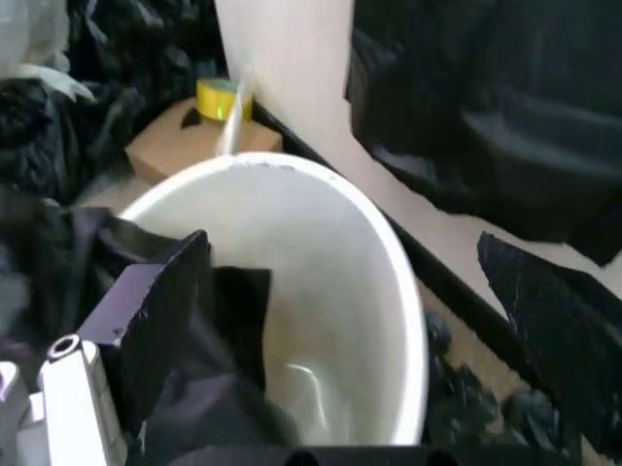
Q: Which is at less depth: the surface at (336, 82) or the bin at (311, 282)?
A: Closer: the bin at (311, 282)
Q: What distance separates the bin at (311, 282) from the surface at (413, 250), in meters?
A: Approximately 0.242 m.
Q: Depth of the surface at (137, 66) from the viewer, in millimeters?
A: It's roughly 668 mm from the lens.
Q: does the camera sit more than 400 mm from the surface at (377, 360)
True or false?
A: False
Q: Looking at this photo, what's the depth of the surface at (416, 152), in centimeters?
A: 31.2 cm, roughly.
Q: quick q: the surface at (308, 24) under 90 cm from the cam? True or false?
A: True
